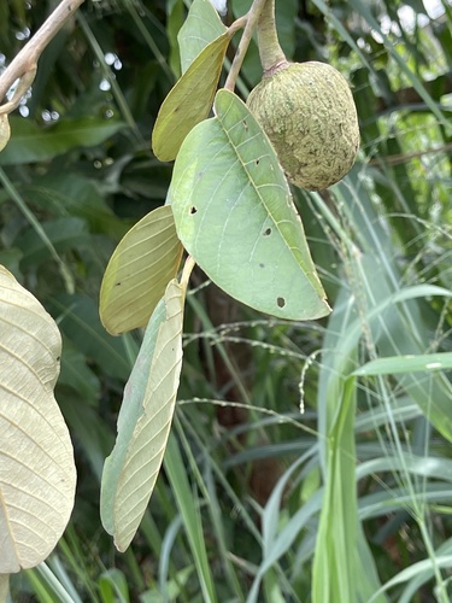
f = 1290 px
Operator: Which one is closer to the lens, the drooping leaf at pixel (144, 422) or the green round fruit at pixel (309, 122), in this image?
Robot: The drooping leaf
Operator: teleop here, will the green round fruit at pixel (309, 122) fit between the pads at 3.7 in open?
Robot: Yes
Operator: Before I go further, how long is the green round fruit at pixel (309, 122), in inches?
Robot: 2.2 in
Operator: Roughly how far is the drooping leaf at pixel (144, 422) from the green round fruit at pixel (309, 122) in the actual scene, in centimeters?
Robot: 16.4 cm
